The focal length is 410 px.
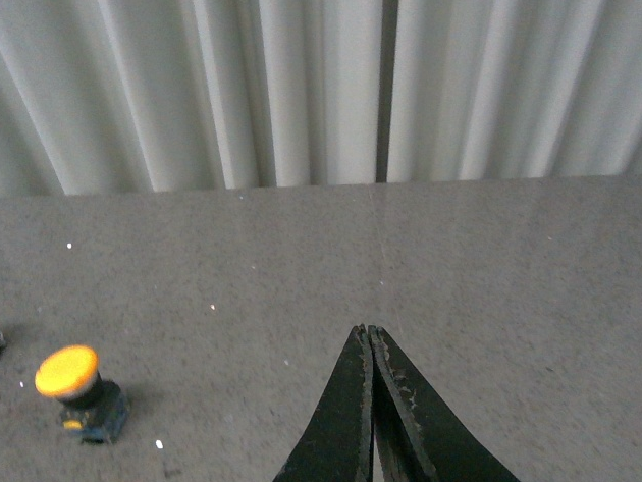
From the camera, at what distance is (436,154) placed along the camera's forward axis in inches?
26.11

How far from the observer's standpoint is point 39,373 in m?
0.273

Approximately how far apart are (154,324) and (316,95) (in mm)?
393

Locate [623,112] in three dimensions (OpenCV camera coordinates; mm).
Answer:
(469, -200, 628)

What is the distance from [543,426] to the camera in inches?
12.48

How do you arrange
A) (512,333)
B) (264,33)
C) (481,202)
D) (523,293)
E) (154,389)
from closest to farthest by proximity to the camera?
(154,389) < (512,333) < (523,293) < (264,33) < (481,202)

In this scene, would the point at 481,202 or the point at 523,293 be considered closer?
the point at 523,293

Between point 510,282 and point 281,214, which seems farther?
point 281,214

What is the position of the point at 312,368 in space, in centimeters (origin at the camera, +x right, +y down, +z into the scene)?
(-0.8, 11.5, 36.6)

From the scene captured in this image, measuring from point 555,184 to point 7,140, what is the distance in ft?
2.800

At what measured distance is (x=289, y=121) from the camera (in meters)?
0.597

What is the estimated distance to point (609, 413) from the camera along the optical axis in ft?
1.068

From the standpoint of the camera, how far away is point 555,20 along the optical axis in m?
0.558

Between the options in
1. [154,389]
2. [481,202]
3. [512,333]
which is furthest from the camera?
[481,202]

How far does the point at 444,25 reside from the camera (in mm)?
549

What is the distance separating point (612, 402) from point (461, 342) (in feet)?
0.417

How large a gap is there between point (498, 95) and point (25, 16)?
0.629m

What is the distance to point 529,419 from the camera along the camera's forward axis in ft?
1.056

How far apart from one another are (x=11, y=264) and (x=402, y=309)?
1.558 feet

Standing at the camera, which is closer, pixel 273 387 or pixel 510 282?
pixel 273 387

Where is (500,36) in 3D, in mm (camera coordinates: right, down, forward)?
(241, -274, 543)

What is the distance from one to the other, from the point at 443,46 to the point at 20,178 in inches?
26.83

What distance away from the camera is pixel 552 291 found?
44.2 centimetres
